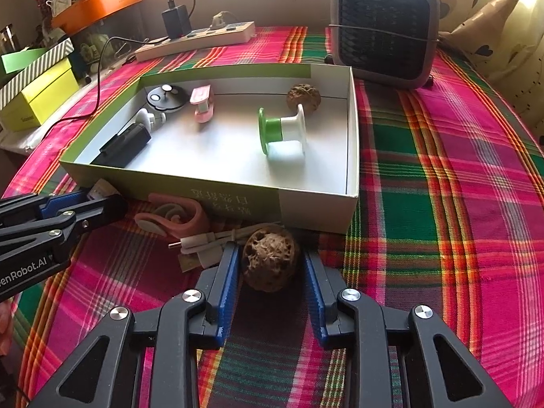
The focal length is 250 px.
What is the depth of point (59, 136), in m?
0.27
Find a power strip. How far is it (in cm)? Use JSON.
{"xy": [239, 32], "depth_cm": 35.8}
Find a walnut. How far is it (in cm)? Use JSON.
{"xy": [270, 251], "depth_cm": 10.3}
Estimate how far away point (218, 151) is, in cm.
18.6
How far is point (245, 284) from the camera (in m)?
0.12
